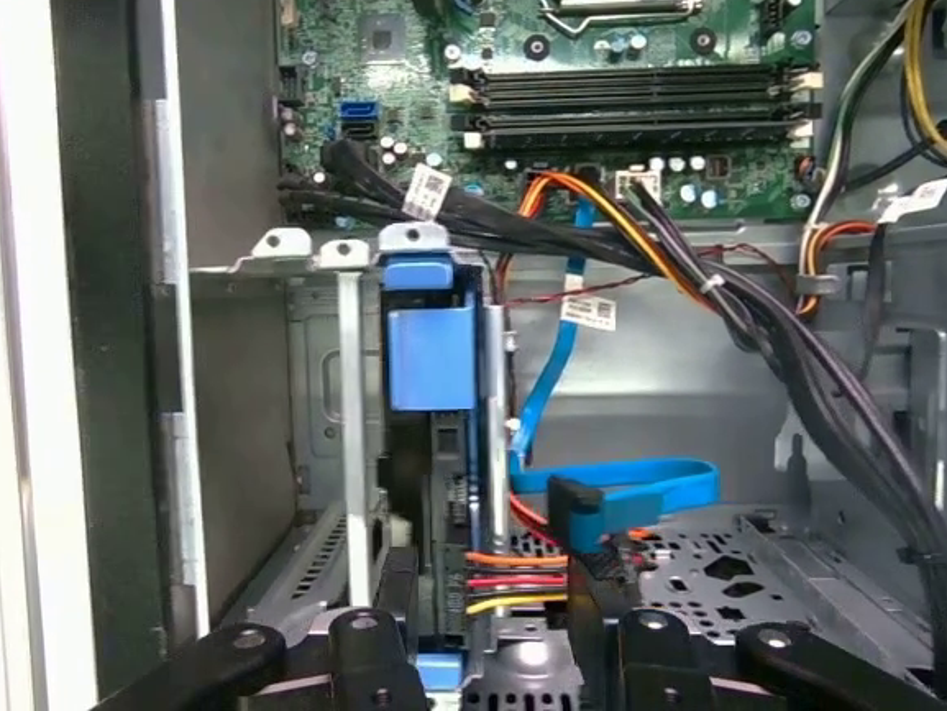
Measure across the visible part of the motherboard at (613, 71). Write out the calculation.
Real size ≈ 23.8 cm
Endpoints: (279, 71), (816, 71)
Size in pixels = 816 - 279 = 537 px
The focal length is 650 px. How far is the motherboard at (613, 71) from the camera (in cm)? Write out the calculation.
Depth = focal length * real size / size in pixels = 650 * 23.8 / 537 = 28.8 cm
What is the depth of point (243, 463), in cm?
24.9
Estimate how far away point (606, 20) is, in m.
0.294
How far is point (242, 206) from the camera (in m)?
0.251
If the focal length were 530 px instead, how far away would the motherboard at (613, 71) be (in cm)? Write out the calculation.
Depth = focal length * real size / size in pixels = 530 * 23.8 / 537 = 23.5 cm
